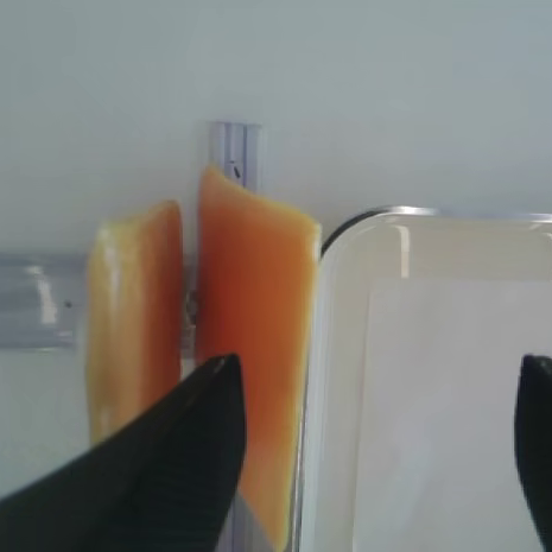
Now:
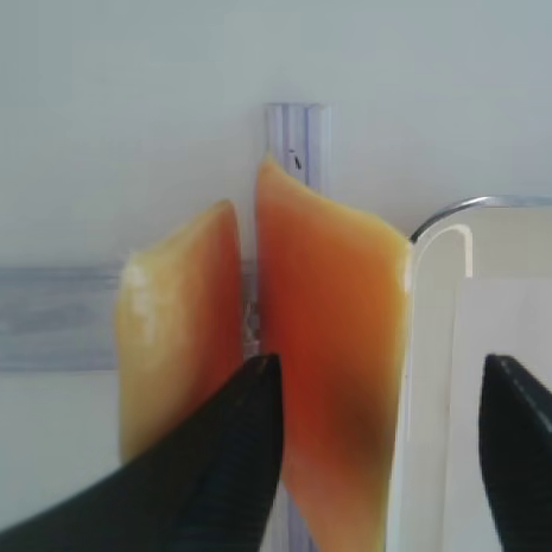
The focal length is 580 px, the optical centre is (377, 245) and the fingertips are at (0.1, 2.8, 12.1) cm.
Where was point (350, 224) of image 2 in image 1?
[275, 214]
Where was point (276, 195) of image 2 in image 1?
[216, 196]
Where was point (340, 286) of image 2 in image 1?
[265, 264]
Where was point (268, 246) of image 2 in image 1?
[208, 241]
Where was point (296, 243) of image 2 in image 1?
[232, 234]
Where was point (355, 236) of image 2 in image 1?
[278, 223]
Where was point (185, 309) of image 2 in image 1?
[142, 272]
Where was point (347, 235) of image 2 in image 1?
[272, 223]
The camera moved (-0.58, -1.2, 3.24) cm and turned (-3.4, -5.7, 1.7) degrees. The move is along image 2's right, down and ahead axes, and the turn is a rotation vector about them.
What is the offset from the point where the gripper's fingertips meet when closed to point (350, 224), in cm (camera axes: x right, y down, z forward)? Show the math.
In image 1: (275, 214)
Lens distortion: small
Corrected for the turn = (275, 214) rotated by (3.4, 5.7, -1.7) degrees = (332, 182)
Shift in y = 182 - 224 = -42 px
Pixels from centre = 182 - 245 = -63 px
Depth = (focal length * move down - pixels from centre * move ahead) / shift = (580 * (-1.2) - (-63) * 3.24) / (-42) = (-696 - (-204.12)) / (-42) = -491.88 / (-42) = 11.7 cm
Right of the camera = (x - centre x) * depth / focal length = (350 - 377) * 11.7 / 580 = -0.5 cm
Down from the camera = (y - centre y) * depth / focal length = (224 - 245) * 11.7 / 580 = -0.4 cm
From the fingertips = (right, down, depth) - fingertips = (-0.5, -0.4, 11.7) - (0.1, 2.8, 12.1) = (-0.6, -3.2, -0.4) cm
Between the fingers? no
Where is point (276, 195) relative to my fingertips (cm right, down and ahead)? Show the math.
In image 1: (216, 196)
Lens distortion: small
Corrected for the turn = (216, 196) rotated by (3.4, 5.7, -1.7) degrees = (274, 166)
Shift in y = 166 - 195 = -29 px
Pixels from centre = 166 - 245 = -79 px
Depth = (focal length * move down - pixels from centre * move ahead) / shift = (580 * (-1.2) - (-79) * 3.24) / (-29) = (-696 - (-255.96)) / (-29) = -440.04 / (-29) = 15.2 cm
Right of the camera = (x - centre x) * depth / focal length = (276 - 377) * 15.2 / 580 = -2.6 cm
Down from the camera = (y - centre y) * depth / focal length = (195 - 245) * 15.2 / 580 = -1.3 cm
From the fingertips = (right, down, depth) - fingertips = (-2.6, -1.3, 15.2) - (0.1, 2.8, 12.1) = (-2.7, -4.1, 3.1) cm
Between the fingers? no
